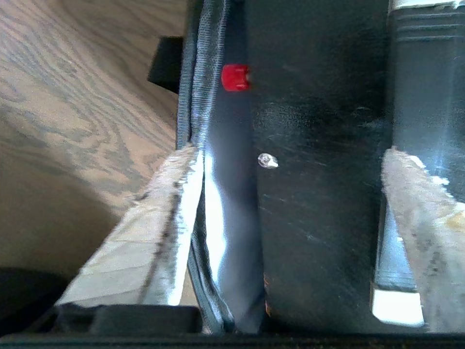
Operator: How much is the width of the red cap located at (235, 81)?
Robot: 1.3 centimeters
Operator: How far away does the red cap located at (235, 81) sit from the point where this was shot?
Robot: 15.0 centimeters
